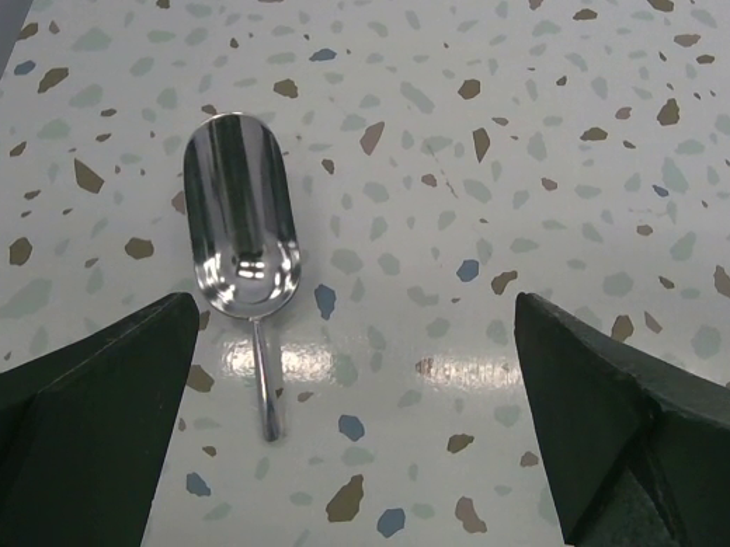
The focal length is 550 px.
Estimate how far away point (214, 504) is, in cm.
28.5
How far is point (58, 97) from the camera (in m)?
0.389
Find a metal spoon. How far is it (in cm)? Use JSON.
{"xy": [244, 246], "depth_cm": 29.4}
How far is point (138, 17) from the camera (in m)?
0.418
